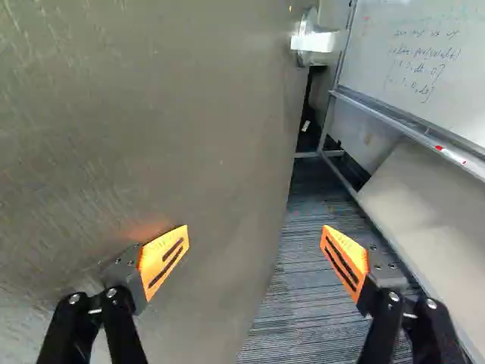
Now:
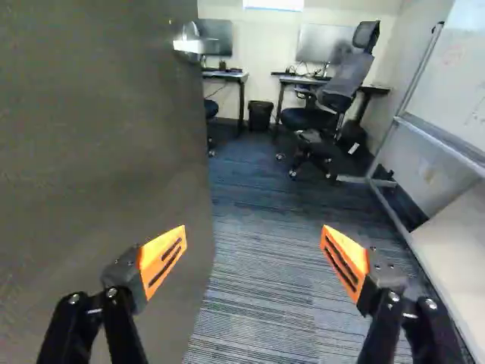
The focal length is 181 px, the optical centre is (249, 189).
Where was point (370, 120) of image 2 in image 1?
[315, 97]
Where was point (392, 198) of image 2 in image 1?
[342, 165]
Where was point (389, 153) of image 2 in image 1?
[332, 125]
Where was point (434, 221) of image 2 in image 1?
[375, 177]
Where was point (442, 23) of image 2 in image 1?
out of view
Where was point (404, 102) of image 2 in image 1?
[336, 76]
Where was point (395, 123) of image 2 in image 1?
[332, 96]
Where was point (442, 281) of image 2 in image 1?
[388, 226]
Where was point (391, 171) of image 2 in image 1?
[339, 141]
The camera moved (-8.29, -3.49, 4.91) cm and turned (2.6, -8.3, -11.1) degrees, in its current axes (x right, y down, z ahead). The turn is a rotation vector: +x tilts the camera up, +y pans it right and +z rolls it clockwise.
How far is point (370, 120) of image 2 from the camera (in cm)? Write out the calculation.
In image 1: (315, 97)
Lens distortion: small
Without the rotation = (315, 97) rotated by (-2.6, 8.3, 11.1) degrees = (362, 118)
Shift in x = 362 − 370 = -8 px, too small to triangulate
Depth ≈ 229.9 cm
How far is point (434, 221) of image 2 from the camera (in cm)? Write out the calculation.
In image 1: (375, 177)
Lens distortion: too large to triangulate
Depth ≈ 110.1 cm
